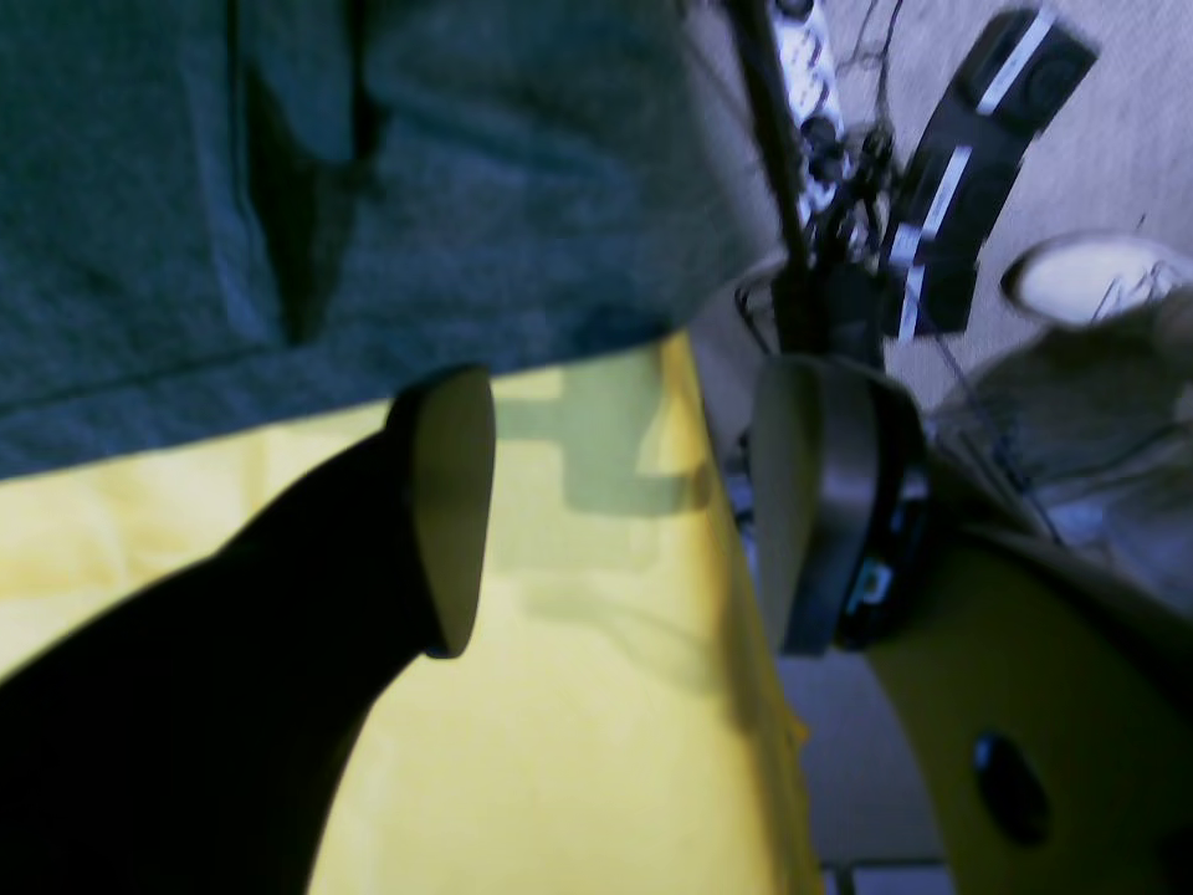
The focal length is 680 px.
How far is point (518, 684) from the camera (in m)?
0.246
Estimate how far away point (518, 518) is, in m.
0.204
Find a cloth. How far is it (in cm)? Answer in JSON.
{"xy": [208, 209], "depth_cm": 15.6}
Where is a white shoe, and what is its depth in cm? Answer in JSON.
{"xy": [1091, 275], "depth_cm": 83.9}
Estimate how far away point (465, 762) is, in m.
0.269
